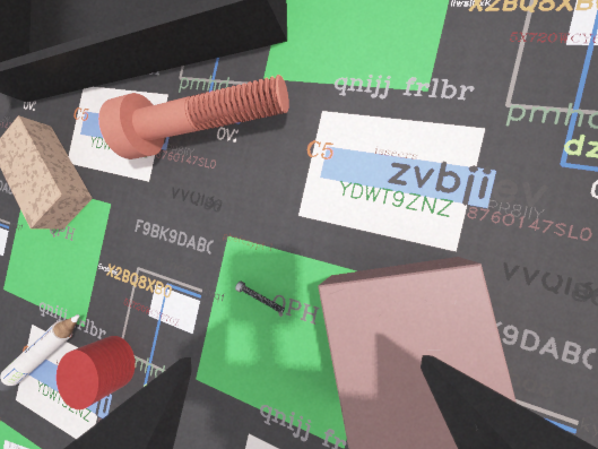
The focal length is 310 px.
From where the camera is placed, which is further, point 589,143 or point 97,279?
point 97,279

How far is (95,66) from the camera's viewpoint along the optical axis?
194 mm

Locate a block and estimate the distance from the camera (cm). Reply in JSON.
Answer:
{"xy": [392, 347], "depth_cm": 12.6}

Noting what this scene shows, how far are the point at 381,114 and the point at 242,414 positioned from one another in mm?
186

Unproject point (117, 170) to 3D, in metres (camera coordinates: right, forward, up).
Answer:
(-0.131, 0.211, 0.039)

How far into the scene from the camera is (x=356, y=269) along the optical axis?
0.17 metres

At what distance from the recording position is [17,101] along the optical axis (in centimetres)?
24.1

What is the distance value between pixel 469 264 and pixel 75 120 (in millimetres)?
274

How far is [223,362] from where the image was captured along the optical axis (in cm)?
18.6

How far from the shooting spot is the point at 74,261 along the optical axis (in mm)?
219

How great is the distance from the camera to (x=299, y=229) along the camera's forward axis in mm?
176

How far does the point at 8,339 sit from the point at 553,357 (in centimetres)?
35.6

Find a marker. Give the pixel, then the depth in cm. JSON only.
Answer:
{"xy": [35, 354], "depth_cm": 20.7}

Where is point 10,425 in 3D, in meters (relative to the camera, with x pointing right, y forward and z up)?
(-0.226, 0.230, -0.157)

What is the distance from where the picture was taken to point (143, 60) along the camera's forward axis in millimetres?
191

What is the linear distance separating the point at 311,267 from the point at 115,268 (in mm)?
140

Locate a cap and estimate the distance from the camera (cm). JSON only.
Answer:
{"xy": [94, 371], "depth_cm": 17.5}

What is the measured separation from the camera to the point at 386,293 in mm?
127

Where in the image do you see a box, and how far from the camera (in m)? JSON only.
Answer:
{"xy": [41, 174], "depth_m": 0.198}

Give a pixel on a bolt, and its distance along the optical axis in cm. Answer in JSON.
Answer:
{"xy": [258, 296], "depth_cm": 17.6}
